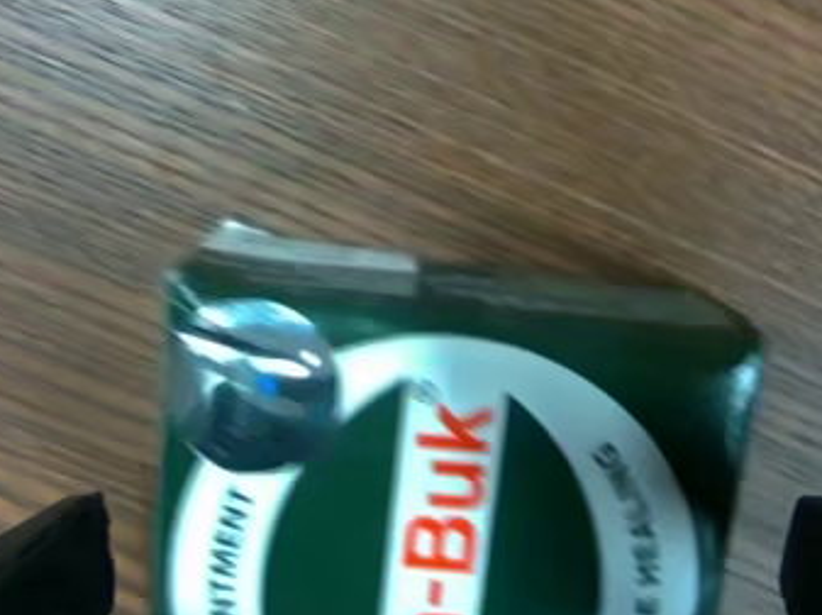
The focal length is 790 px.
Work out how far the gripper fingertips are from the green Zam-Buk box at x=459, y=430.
2.3 centimeters.

